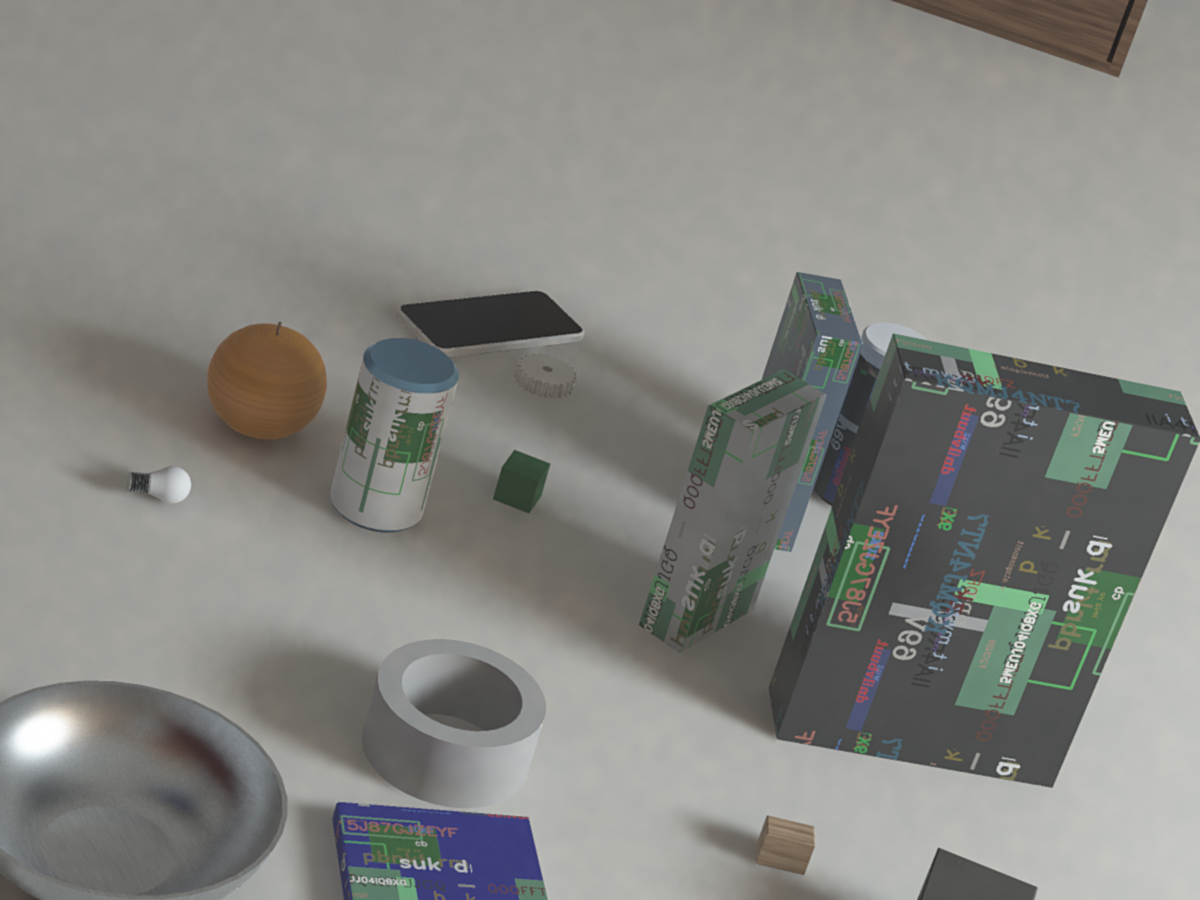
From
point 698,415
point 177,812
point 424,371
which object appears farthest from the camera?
point 698,415

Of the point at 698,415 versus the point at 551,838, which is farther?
the point at 698,415

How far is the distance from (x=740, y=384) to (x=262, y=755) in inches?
28.76

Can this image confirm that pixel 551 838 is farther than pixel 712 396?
No

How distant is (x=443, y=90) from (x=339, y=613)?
845 millimetres

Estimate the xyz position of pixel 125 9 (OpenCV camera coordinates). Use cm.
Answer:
(-42.8, -39.8, 255.6)

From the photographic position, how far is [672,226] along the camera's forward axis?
246.2cm

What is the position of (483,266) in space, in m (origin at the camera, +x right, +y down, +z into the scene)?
(-0.095, -0.150, 2.313)

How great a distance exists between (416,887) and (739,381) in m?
0.734

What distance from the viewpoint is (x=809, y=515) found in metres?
2.110

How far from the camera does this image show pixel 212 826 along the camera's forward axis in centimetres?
162.9

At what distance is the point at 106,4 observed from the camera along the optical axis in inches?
100.61

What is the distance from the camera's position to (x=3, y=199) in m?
2.208

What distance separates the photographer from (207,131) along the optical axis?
7.853 ft

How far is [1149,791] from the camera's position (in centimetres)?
191.7

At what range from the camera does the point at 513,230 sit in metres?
2.381

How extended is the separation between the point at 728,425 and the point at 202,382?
1.422 ft
